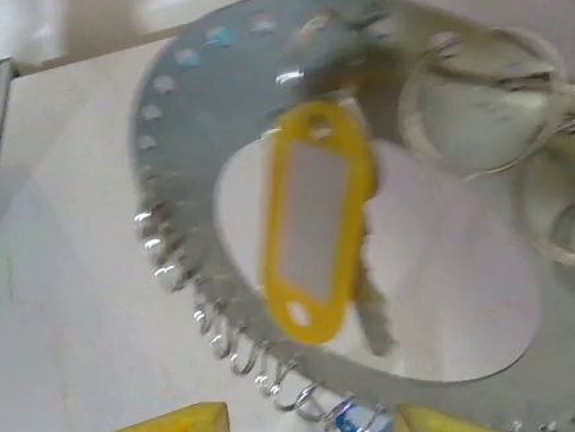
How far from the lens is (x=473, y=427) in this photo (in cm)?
7.9

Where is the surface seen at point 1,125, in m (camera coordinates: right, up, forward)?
(-0.253, 0.080, 0.472)

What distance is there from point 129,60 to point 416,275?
383mm

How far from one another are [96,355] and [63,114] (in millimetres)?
266

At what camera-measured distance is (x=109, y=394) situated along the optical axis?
25.5 cm

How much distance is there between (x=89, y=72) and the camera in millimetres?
519

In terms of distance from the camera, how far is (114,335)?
0.281 m

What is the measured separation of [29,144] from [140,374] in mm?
262

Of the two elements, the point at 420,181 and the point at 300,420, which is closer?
the point at 300,420

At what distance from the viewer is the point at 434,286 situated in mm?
274

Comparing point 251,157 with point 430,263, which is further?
point 251,157

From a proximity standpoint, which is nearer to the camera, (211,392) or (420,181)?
(211,392)

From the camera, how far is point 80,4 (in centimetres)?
55.3

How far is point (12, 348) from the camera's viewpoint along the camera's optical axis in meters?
0.284

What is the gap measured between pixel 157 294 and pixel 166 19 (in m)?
0.394

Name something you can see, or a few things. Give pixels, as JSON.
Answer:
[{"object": "glossy yellow key", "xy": [310, 222]}]

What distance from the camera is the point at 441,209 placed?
1.032 feet

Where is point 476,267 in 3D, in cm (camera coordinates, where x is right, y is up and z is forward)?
(10.2, -2.8, 27.9)
